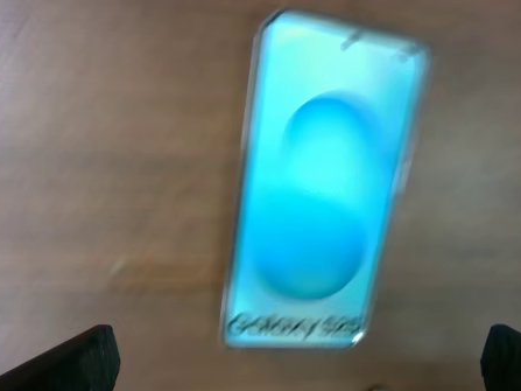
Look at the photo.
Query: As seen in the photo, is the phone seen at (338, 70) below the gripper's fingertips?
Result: No.
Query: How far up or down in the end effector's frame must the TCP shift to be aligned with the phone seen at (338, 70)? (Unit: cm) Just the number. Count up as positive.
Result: 5.6
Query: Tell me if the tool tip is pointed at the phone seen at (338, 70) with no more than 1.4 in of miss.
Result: No.
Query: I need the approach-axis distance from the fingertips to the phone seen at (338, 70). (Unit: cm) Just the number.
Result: 9.2
